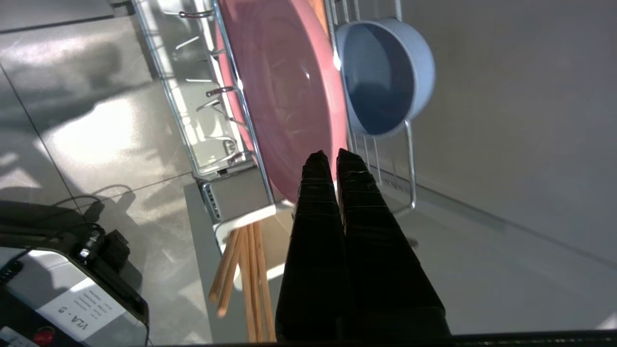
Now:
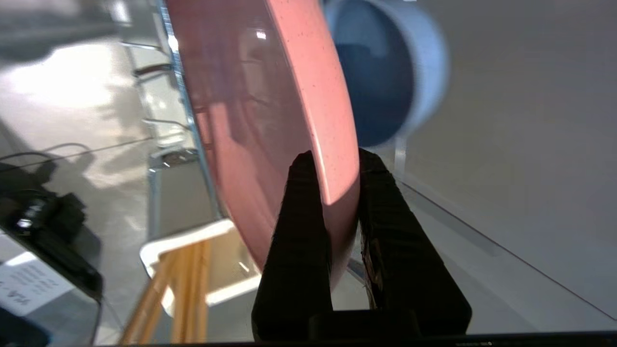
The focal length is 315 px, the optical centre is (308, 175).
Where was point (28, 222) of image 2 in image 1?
[87, 252]
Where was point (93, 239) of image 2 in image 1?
[136, 272]
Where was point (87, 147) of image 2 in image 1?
[128, 187]
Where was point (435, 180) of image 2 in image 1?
[443, 174]
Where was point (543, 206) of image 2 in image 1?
[535, 175]
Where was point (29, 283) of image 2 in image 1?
[88, 307]
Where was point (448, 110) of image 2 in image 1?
[444, 110]
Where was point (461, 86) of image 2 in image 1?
[451, 88]
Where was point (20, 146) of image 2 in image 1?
[74, 190]
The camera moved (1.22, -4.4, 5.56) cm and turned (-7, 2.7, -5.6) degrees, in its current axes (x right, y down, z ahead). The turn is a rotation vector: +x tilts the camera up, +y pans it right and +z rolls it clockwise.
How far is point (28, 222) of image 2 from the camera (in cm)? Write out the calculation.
Same point in image 1: (87, 252)
Lens distortion: small
Without the rotation = (87, 252) rotated by (7, -2.7, 5.6) degrees = (64, 191)
Shift in x = 64 - 28 = 36 px
Pixels from centre = 64 - 308 = -244 px
Depth = (focal length * move right - pixels from centre * move ahead) / shift = (315 * 1.22 - (-244) * 5.56) / 36 = (384.3 - (-1356.64)) / 36 = 1740.94 / 36 = 48.4 cm
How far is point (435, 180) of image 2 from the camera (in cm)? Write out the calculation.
Same point in image 1: (443, 174)
Lens distortion: small
Without the rotation = (443, 174) rotated by (7, -2.7, 5.6) degrees = (428, 148)
Shift in y = 148 - 180 = -32 px
Pixels from centre = 148 - 175 = -27 px
Depth = (focal length * move down - pixels from centre * move ahead) / shift = (315 * (-4.4) - (-27) * 5.56) / (-32) = (-1386 - (-150.12)) / (-32) = -1235.88 / (-32) = 38.6 cm
